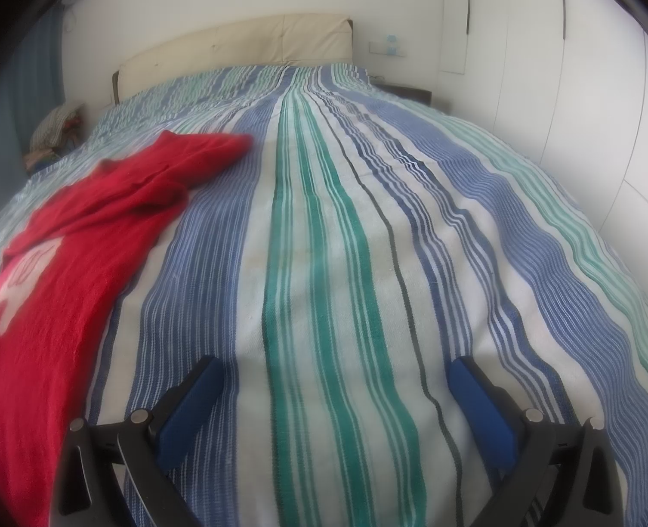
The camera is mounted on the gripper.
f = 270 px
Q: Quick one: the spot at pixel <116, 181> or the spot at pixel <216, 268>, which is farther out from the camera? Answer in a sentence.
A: Of the two, the spot at pixel <216, 268> and the spot at pixel <116, 181>, the farther is the spot at pixel <116, 181>.
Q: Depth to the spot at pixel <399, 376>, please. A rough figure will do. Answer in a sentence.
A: The range from the camera to the spot at pixel <399, 376> is 9 cm.
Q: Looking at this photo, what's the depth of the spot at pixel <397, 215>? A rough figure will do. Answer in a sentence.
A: The spot at pixel <397, 215> appears at a camera distance of 16 cm.
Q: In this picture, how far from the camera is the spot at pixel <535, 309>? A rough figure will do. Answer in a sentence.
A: The distance from the camera to the spot at pixel <535, 309> is 10 cm.
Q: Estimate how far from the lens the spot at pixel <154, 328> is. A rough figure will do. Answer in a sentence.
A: Measured from the camera, the spot at pixel <154, 328> is 10 cm away.
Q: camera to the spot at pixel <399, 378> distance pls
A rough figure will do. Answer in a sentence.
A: In camera coordinates, the spot at pixel <399, 378> has a depth of 9 cm.
